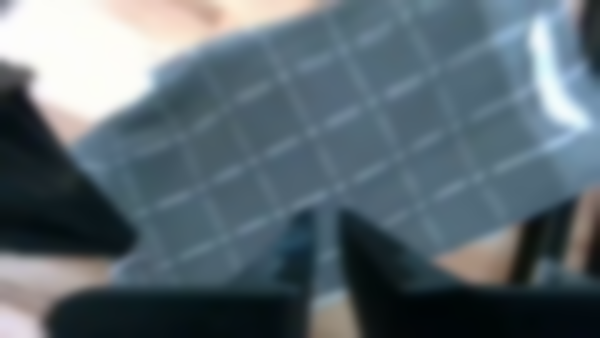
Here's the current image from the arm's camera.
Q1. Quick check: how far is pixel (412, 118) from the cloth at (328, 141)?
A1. About 0.05m

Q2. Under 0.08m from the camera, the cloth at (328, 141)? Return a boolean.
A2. False

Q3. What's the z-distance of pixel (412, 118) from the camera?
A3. About 0.17m

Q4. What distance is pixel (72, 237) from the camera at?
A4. About 0.12m

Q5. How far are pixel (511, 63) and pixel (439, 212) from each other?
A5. About 0.09m

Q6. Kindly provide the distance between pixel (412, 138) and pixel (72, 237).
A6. About 0.17m

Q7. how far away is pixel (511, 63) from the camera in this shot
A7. About 0.16m

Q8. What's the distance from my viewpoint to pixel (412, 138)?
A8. About 0.17m

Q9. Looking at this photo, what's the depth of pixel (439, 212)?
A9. About 0.17m

